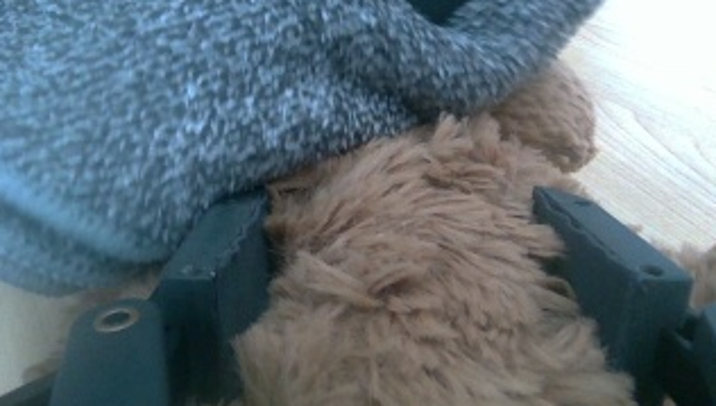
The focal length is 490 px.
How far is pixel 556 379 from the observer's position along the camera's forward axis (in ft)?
0.24

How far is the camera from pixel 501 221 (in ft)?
0.30

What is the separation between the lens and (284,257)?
0.09 m

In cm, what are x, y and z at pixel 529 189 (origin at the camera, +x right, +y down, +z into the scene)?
(3.6, -0.3, 10.4)

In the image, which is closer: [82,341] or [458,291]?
[82,341]

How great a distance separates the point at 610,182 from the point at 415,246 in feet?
0.53

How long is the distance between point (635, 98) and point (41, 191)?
0.26m

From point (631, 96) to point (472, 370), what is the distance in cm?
22.6

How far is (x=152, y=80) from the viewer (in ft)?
0.35

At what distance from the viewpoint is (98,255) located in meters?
0.11

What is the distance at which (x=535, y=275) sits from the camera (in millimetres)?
86

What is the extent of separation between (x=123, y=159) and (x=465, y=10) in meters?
0.09

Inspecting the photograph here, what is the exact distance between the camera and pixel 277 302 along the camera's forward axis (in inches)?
3.35

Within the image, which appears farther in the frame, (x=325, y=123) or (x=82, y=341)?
(x=325, y=123)

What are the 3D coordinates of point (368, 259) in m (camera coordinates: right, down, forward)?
(0.002, 0.010, 0.084)

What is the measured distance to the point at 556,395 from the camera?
0.07 meters

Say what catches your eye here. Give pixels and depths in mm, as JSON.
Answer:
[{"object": "cloth", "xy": [195, 94], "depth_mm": 108}]

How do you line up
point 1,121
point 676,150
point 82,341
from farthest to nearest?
point 676,150 > point 1,121 > point 82,341
